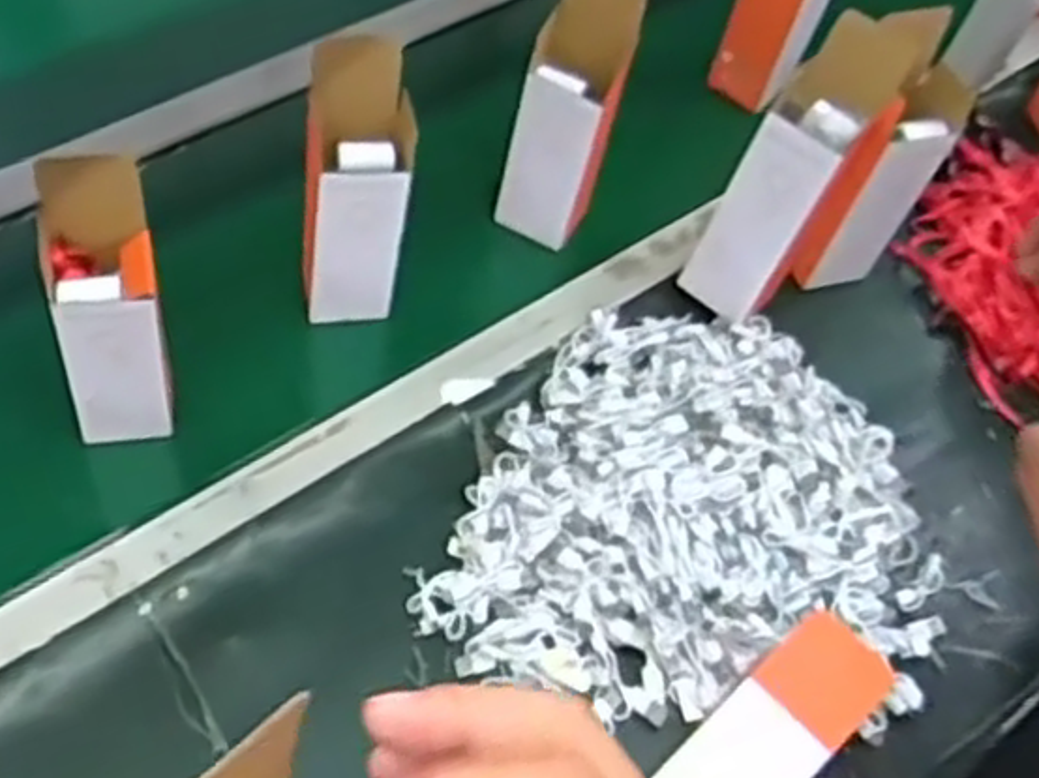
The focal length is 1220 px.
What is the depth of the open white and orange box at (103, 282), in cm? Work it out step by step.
Endpoints: (81, 154), (122, 443)
Physical span ≈ 19.5 cm
Span in pixels = √((122 - 81)² + (443 - 154)²) = 292 px
Depth = focal length × physical span / span in pixels = 1220 × 19.5 / 292 = 81.5 cm
